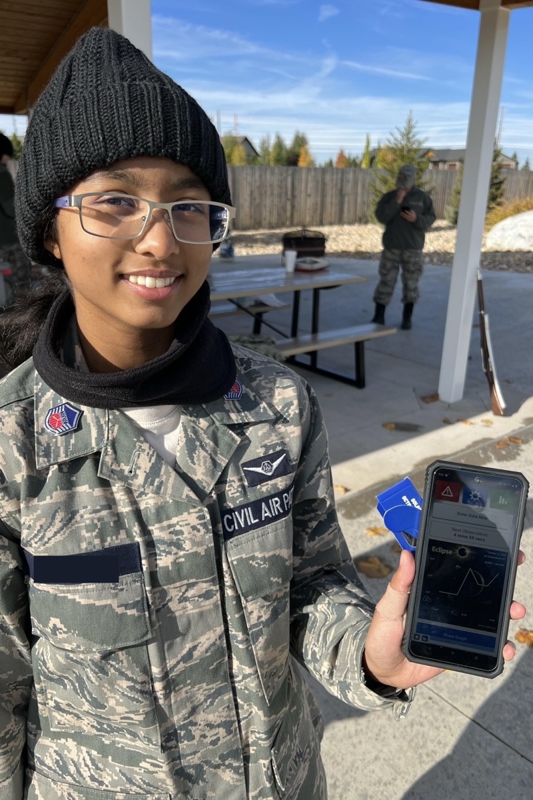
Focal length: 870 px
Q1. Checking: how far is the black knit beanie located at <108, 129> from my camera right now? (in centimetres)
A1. 68.5 cm

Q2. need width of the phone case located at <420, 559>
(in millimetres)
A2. 81 mm

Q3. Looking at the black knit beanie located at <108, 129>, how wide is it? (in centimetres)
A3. 17.1 cm

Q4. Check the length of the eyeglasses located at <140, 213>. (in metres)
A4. 0.138 m

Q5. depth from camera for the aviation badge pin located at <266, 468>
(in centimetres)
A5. 75.0 cm

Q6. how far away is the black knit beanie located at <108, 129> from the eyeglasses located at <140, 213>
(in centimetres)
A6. 7.0 cm

